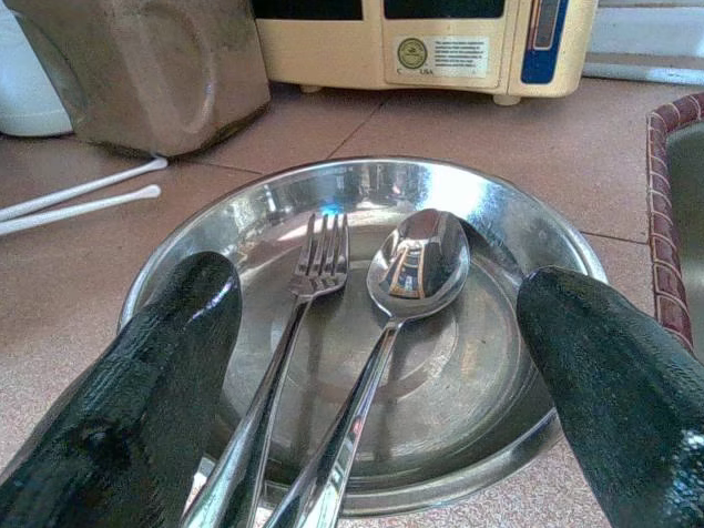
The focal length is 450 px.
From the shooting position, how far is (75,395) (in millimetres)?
61

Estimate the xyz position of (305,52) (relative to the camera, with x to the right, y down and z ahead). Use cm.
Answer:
(-3.4, -15.3, 32.3)

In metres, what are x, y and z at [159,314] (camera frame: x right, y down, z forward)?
(-0.032, 0.008, 0.075)

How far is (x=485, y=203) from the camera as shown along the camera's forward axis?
197 mm

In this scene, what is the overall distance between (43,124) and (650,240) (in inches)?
16.39

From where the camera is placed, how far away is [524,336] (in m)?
0.10

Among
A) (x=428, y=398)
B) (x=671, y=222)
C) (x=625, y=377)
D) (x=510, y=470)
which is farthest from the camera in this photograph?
(x=671, y=222)

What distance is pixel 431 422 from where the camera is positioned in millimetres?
146

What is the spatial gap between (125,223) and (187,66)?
0.337 ft

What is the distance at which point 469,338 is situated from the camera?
0.17m

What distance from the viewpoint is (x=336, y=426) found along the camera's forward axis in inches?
4.92

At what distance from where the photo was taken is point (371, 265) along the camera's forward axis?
19.4cm

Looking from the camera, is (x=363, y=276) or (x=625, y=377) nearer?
(x=625, y=377)

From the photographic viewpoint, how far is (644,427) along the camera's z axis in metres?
0.06

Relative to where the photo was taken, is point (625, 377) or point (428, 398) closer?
point (625, 377)

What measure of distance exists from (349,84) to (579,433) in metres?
0.30

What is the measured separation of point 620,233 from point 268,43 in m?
0.27
